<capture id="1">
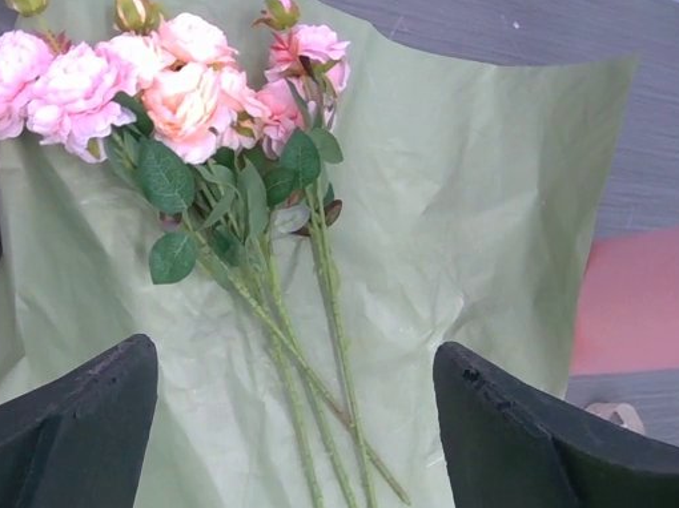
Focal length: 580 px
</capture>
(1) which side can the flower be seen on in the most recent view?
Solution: left
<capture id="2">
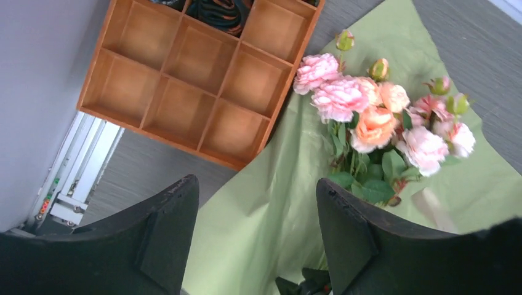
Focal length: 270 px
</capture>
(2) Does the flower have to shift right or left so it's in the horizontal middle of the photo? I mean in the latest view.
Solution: left
